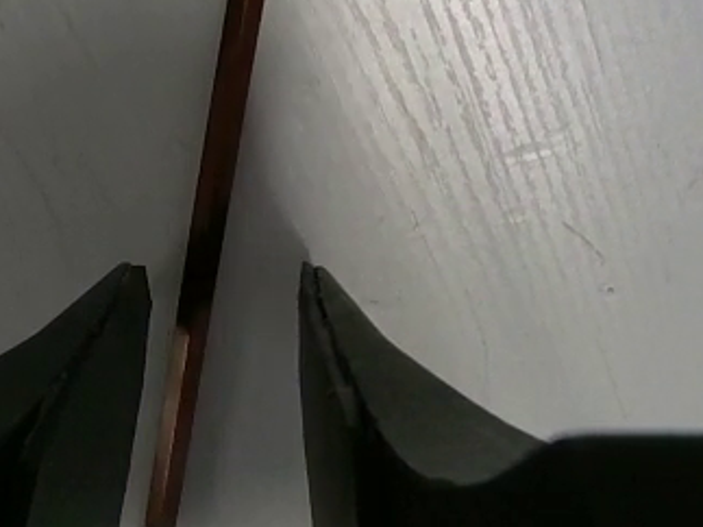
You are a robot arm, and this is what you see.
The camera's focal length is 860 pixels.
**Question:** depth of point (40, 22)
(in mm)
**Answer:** About 134 millimeters from the camera.

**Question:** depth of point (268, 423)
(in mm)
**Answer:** About 162 millimeters from the camera.

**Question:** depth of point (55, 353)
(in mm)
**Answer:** About 98 millimeters from the camera.

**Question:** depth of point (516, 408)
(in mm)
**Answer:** About 167 millimeters from the camera.

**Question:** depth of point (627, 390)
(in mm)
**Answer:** About 168 millimeters from the camera.

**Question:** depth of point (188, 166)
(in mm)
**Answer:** About 145 millimeters from the camera.

